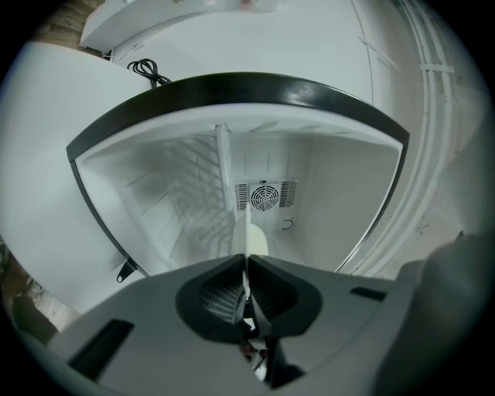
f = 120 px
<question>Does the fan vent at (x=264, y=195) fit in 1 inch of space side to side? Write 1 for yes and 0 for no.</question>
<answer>0</answer>
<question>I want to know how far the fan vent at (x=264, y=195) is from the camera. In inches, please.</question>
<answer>Approximately 12.6 inches.</answer>
